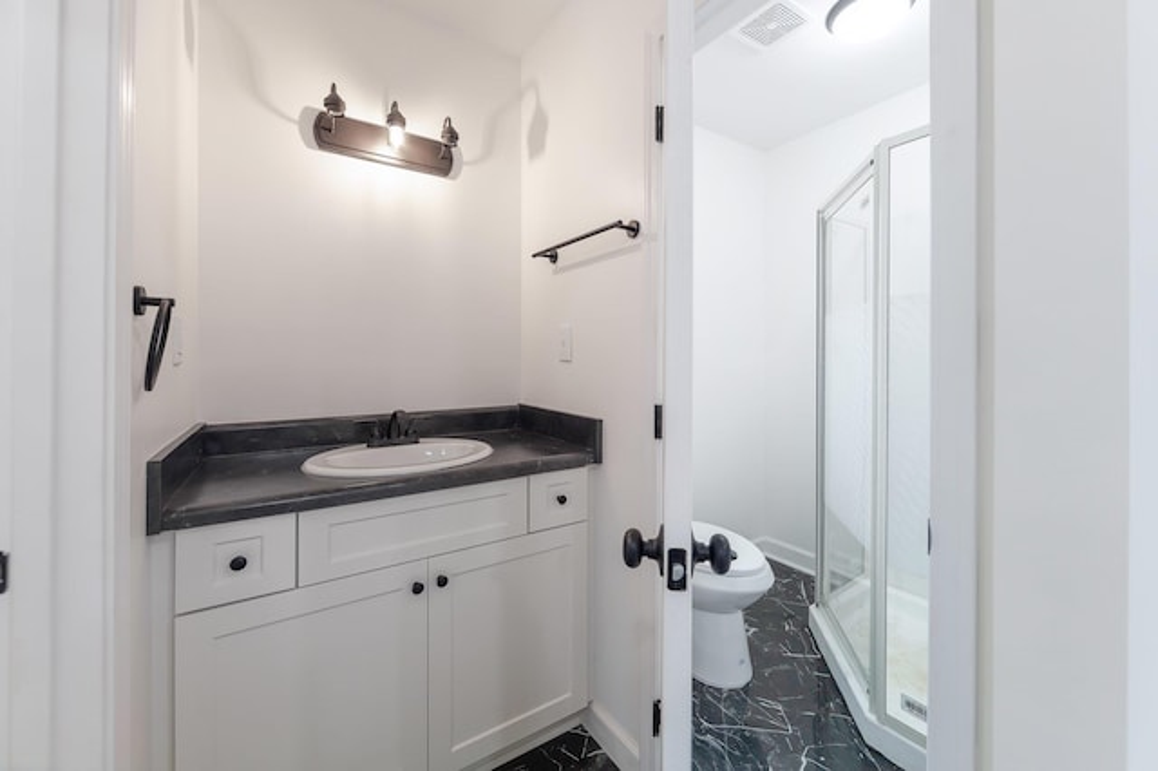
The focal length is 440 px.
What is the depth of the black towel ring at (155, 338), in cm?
82.3
